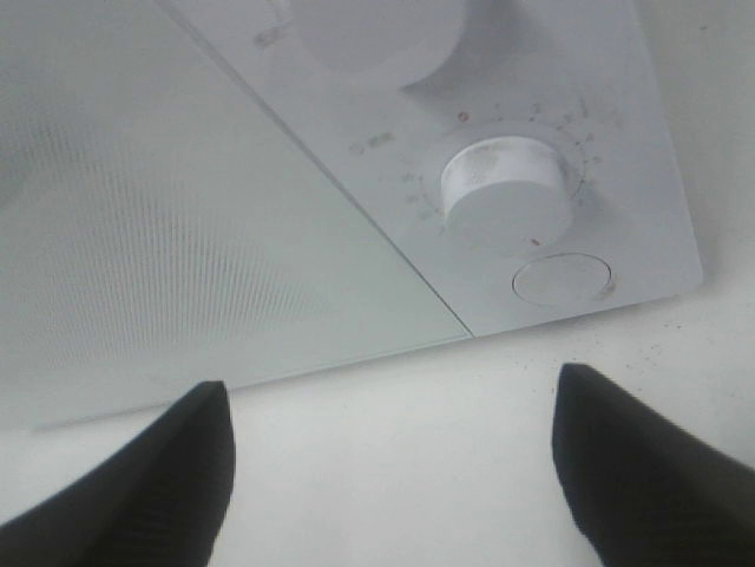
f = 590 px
(1) Is 20 cm more than the distance from the fingertips to the round button? True or false?
Solution: true
